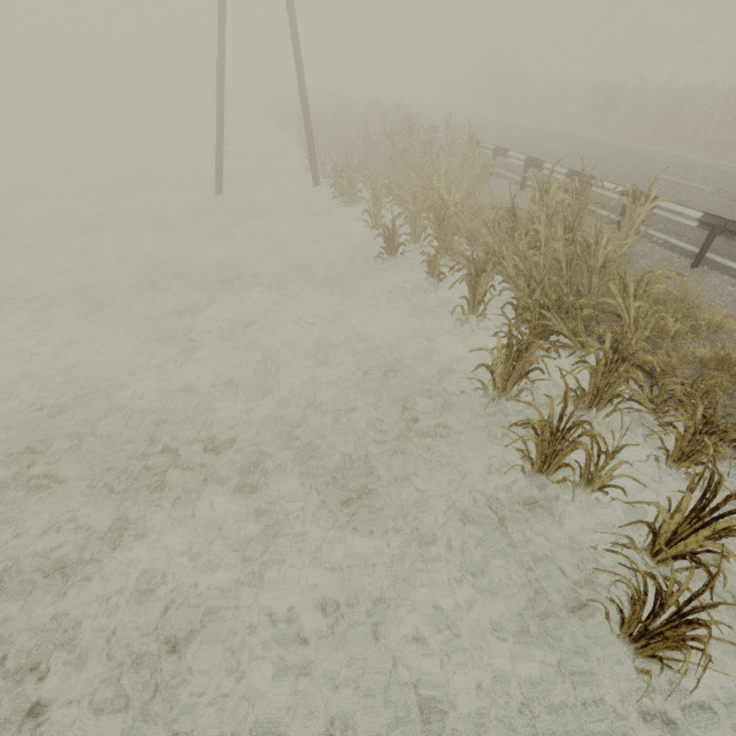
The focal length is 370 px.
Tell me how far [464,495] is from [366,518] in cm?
130

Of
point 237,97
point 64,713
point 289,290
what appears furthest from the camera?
point 237,97

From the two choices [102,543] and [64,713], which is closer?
[64,713]

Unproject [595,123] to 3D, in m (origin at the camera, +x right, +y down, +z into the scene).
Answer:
(11.98, -12.89, 19.41)

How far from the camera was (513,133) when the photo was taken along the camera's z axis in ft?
60.4

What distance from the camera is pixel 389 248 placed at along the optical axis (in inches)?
357

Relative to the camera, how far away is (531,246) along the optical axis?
7.89 metres

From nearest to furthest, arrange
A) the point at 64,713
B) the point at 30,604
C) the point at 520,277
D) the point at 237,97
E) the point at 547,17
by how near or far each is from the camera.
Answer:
1. the point at 64,713
2. the point at 30,604
3. the point at 520,277
4. the point at 547,17
5. the point at 237,97

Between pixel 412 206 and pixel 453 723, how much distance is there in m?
10.6

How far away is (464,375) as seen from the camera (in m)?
6.54

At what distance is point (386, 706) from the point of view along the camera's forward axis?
3266 mm

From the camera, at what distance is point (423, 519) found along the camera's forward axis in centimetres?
456

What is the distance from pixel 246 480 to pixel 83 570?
1.99 meters

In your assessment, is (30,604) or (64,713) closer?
(64,713)

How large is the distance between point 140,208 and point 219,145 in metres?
4.37

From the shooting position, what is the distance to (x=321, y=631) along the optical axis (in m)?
3.71

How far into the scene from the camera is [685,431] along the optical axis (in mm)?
4031

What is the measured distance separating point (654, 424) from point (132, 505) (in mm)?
7231

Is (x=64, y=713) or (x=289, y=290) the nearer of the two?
(x=64, y=713)

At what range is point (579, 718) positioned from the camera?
3156mm

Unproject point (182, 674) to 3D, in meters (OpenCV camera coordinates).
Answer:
(-1.77, 2.92, 3.50)

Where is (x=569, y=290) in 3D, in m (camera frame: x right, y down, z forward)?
(3.74, -1.44, 6.82)
